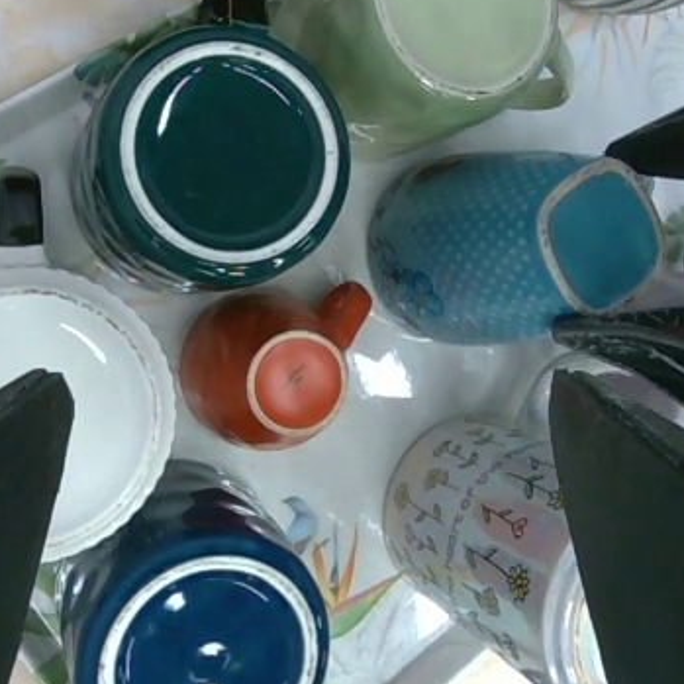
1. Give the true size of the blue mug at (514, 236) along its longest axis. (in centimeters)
about 11.7 centimetres
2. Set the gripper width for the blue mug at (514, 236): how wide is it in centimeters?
about 6.8 centimetres
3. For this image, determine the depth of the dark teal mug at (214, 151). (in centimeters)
about 26.2 centimetres
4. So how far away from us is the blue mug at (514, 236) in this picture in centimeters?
about 28.9 centimetres
